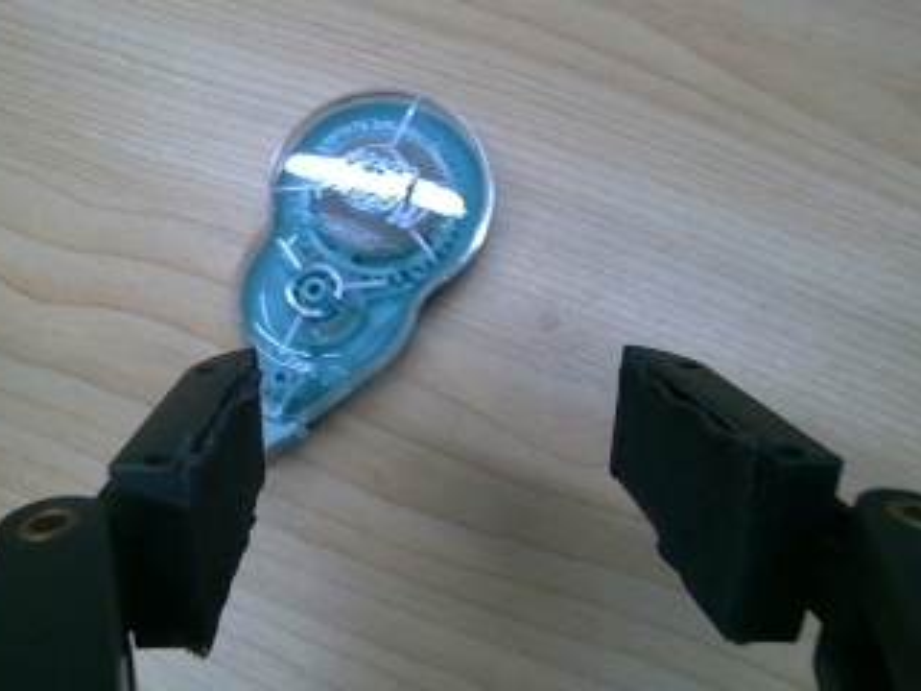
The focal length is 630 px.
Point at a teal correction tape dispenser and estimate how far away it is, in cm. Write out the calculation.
Position in the image: (384, 191)
Edges: (267, 212), (414, 324)
Span in pixels = √((414 − 267)² + (324 − 212)²) = 185 px
Actual span ≈ 4.2 cm
Depth = focal length × actual span ÷ span in pixels = 630 × 4.2 ÷ 185 = 14.3 cm
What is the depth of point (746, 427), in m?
0.072
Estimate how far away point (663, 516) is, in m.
0.087
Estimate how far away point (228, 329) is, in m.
0.147
